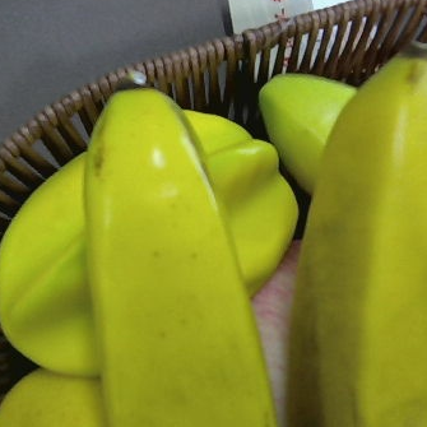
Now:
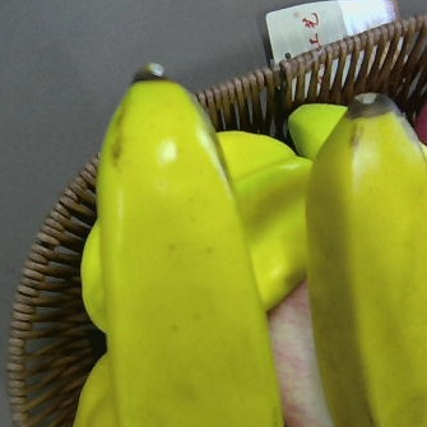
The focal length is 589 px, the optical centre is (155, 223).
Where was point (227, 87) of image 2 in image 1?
[181, 57]
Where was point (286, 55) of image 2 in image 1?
[248, 27]
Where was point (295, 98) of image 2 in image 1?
[258, 76]
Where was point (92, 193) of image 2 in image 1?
[12, 176]
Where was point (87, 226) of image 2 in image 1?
[5, 216]
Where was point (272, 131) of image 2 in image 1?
[230, 112]
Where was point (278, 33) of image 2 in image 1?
[240, 5]
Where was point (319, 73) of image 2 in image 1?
[286, 49]
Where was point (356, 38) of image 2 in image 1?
[330, 11]
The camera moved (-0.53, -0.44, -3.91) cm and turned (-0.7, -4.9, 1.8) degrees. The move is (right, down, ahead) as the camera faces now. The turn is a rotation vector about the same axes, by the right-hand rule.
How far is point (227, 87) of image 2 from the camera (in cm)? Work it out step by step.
In image 1: (181, 57)
Lens distortion: small
Corrected for the turn = (181, 57) rotated by (0.7, 4.9, -1.8) degrees = (227, 46)
Parallax in y = 46 − 87 = -41 px
Pixels from centre = 46 − 223 = -177 px
Depth = (focal length × move down − pixels from centre × move ahead) / parallax = (589 × (-0.44) − (-177) × (-3.91)) / (-41) = (-259.16 − 692.07) / (-41) = -951.23 / (-41) = 23.2 cm
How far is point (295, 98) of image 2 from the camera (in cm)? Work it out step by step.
In image 1: (258, 76)
Lens distortion: small
Corrected for the turn = (258, 76) rotated by (0.7, 4.9, -1.8) degrees = (306, 61)
Parallax in y = 61 − 98 = -37 px
Pixels from centre = 61 − 223 = -162 px
Depth = (focal length × move down − pixels from centre × move ahead) / parallax = (589 × (-0.44) − (-162) × (-3.91)) / (-37) = (-259.16 − 633.42) / (-37) = -892.58 / (-37) = 24.1 cm
